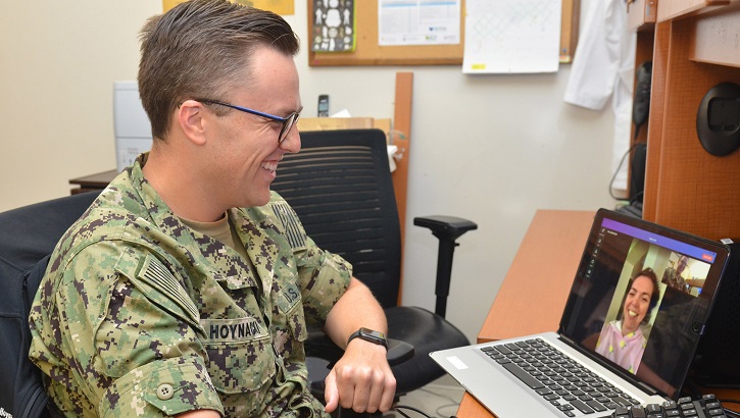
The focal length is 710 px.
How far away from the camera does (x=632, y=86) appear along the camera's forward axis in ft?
8.00

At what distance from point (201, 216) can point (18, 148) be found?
2.48 m

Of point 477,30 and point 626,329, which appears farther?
point 477,30

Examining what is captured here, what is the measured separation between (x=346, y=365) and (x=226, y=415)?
0.67 ft

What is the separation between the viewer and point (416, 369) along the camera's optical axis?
172cm

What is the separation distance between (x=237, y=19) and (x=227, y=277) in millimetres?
400

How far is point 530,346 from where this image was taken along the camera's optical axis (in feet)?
3.71

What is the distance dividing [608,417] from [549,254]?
967 mm

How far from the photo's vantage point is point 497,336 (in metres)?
1.20

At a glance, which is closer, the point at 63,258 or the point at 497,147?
the point at 63,258

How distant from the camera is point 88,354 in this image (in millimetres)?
876

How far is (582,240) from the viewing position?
78.9 inches

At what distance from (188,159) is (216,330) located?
0.27 meters

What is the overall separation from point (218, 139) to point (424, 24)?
5.80 feet

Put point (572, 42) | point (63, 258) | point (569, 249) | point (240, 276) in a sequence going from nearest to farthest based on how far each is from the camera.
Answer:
point (63, 258) → point (240, 276) → point (569, 249) → point (572, 42)

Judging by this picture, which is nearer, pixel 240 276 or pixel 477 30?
pixel 240 276

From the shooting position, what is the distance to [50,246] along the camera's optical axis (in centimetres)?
105

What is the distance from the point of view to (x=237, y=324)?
3.55ft

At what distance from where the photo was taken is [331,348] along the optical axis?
1.47m

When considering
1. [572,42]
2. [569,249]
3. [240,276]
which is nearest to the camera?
[240,276]

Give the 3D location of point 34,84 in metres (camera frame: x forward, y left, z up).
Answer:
(3.14, 1.49, 0.55)

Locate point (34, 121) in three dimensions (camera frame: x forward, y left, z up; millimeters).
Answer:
(3174, 1503, 391)

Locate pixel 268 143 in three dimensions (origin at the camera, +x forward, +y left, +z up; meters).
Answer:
(1.11, 0.16, 0.10)
